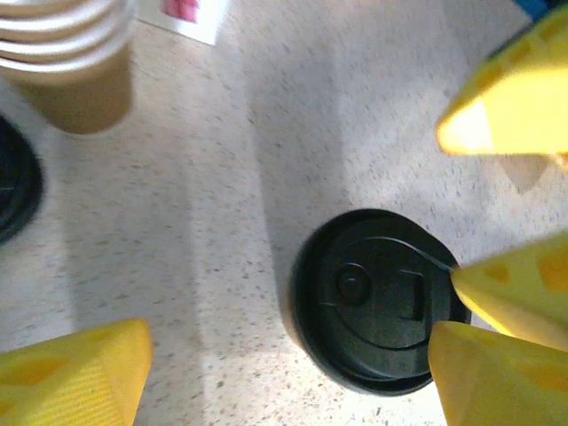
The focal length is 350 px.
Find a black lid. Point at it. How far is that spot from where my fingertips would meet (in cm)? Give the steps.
Where the fingertips would meet: at (288, 339), depth ≈ 9.3 cm
Black lid: at (371, 286), depth ≈ 15.3 cm
Forward = object depth - fingertip depth = 15.3 - 9.3 = 6.0 cm
Right of the fingertips ≈ 3.8 cm
Down from the fingertips ≈ -0.2 cm
Total distance = √(forward² + right² + down²) = √(6.0² + 3.8² + (-0.2)²) = 7.1 cm
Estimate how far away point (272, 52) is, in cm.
31.6
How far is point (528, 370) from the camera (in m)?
0.07
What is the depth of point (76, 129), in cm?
23.1
